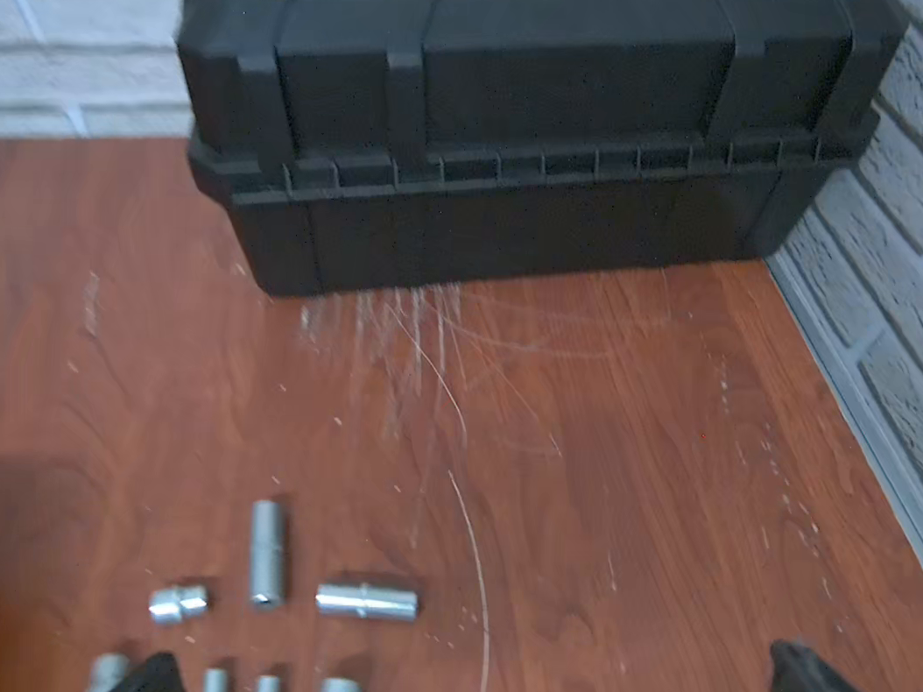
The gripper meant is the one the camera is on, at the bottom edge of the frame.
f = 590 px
Lateral offset, tool tip to the closed black toolbox seen at column 525, row 88? -> right 18 millimetres
Along the approach direction, how far must the gripper still advance to reach the closed black toolbox seen at column 525, row 88? -> 277 millimetres
